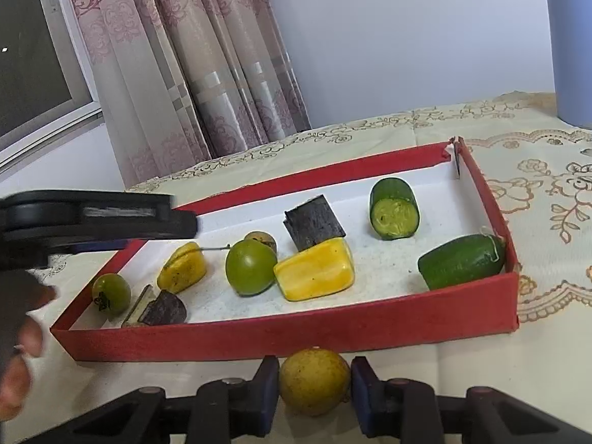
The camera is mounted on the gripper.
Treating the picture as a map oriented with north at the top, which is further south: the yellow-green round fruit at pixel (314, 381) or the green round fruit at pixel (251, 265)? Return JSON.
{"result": "the yellow-green round fruit"}
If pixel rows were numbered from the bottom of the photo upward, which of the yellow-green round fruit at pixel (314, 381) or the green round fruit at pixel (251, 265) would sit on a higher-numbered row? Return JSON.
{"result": "the green round fruit"}
